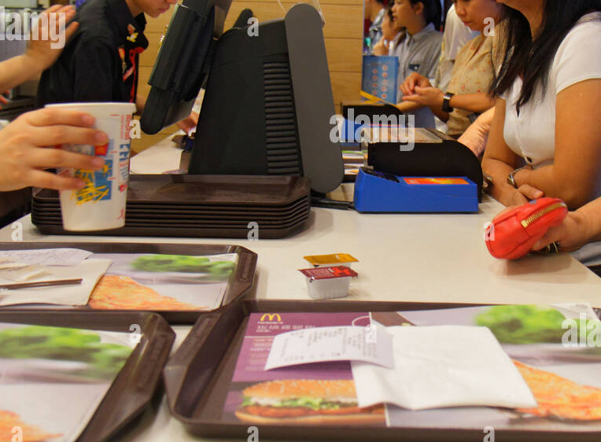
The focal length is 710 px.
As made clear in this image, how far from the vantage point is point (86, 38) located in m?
2.52

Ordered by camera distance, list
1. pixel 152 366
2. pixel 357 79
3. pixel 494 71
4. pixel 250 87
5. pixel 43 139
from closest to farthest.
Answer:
1. pixel 152 366
2. pixel 43 139
3. pixel 250 87
4. pixel 494 71
5. pixel 357 79

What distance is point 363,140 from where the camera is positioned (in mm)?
2714

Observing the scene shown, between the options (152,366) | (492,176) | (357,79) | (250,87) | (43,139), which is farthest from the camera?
(357,79)

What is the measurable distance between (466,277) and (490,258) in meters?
0.13

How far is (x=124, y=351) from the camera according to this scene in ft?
2.53

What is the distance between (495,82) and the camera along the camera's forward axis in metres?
2.01

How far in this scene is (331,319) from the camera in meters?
0.87

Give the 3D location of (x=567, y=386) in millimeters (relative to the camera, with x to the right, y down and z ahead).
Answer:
(264, 164, 691)

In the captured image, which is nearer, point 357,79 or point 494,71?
point 494,71

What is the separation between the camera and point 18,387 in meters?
0.69

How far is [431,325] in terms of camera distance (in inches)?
33.2

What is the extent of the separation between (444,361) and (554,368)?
0.38 feet

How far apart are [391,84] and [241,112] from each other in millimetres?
3213

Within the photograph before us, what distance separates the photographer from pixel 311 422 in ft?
2.10

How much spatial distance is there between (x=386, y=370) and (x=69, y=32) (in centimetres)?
139

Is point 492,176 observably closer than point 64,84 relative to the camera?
Yes

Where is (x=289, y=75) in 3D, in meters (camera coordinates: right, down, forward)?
(-0.03, -0.33, 1.62)

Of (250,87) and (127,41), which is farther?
(127,41)

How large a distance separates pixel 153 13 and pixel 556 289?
2309 mm

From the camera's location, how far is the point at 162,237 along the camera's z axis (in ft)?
4.48

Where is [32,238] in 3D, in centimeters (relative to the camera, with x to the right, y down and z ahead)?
(-48, 3, 135)

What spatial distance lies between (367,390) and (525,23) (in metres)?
1.61
